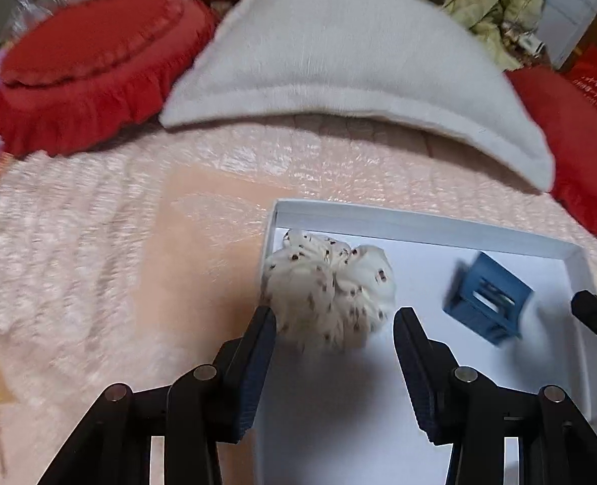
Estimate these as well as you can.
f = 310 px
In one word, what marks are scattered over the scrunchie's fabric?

Spots

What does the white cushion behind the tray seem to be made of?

Woven fabric

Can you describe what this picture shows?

Black gripper fingers reach over a white tray holding a pale scrunchie and a small blue object, with the tray resting on a light pink textured cover near some cushions.

How far away does the cream fabric scrunchie at x=332, y=295 sit from the point where this was shot?

17.1 cm

